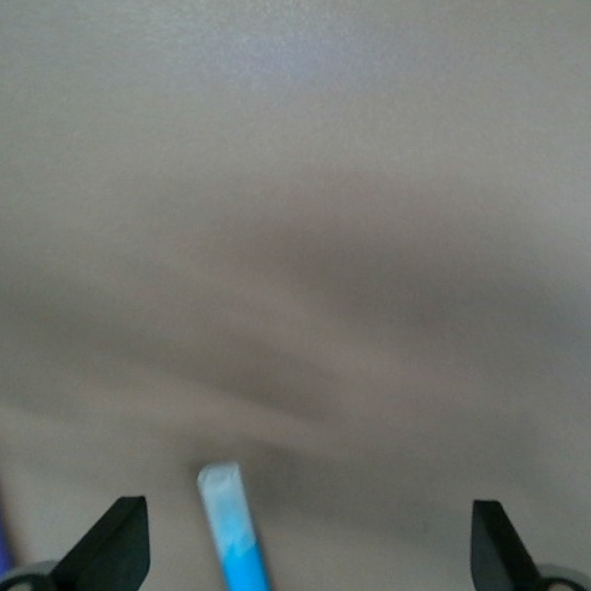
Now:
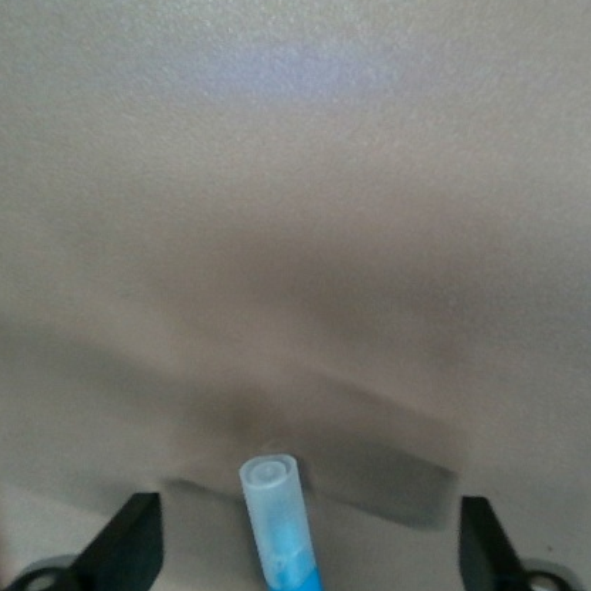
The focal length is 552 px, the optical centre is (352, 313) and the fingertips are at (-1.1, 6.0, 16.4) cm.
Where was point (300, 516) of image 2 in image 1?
[242, 509]
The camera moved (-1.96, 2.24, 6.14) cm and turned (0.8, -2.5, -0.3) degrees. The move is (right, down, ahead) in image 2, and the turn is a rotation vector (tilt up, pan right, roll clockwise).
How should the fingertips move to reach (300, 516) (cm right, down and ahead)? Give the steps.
Match in image 1: (242, 509)
Lens distortion: small
With the camera's turn undone = (242, 509) rotated by (-0.8, 2.5, 0.3) degrees = (265, 516)
Shift in x = 265 - 300 = -35 px
Pixels from centre = 265 - 352 = -87 px
Depth = (focal length × move right - pixels from centre × move ahead) / shift = (552 × (-1.96) - (-87) × 6.14) / (-35) = (-1081.92 - (-534.18)) / (-35) = -547.74 / (-35) = 15.6 cm
Right of the camera = (x - centre x) × depth / focal length = (300 - 352) × 15.6 / 552 = -1.5 cm
Down from the camera = (y - centre y) × depth / focal length = (516 - 313) × 15.6 / 552 = 5.7 cm
Offset = (right, down, depth) - fingertips = (-1.5, 5.7, 15.6) - (-1.1, 6.0, 16.4) = (-0.4, -0.3, -0.8) cm
Would the fingertips close on that exact spot? yes
